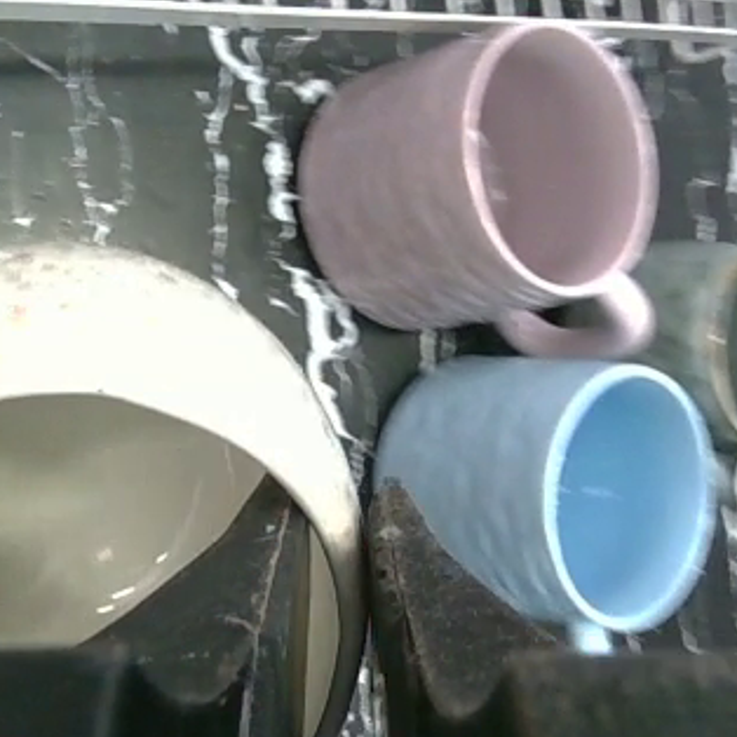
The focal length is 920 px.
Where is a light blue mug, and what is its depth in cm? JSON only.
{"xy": [590, 548], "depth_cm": 34.8}
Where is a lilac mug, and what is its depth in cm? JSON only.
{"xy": [470, 242], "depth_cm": 28.5}
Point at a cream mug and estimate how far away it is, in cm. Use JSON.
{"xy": [10, 444], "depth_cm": 15.0}
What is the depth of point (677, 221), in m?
0.48
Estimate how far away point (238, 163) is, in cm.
32.6
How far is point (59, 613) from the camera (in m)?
0.16
